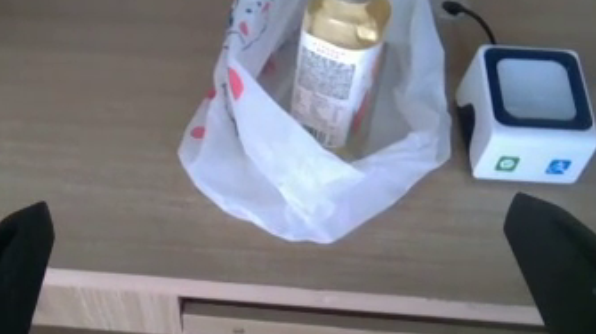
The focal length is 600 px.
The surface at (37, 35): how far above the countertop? Around 0.0 inches.
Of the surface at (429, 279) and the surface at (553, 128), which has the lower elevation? The surface at (429, 279).
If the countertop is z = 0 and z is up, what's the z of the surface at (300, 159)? Around 3.3 inches.
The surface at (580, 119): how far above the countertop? Around 2.1 inches.
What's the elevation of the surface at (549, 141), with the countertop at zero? Around 1.8 inches.
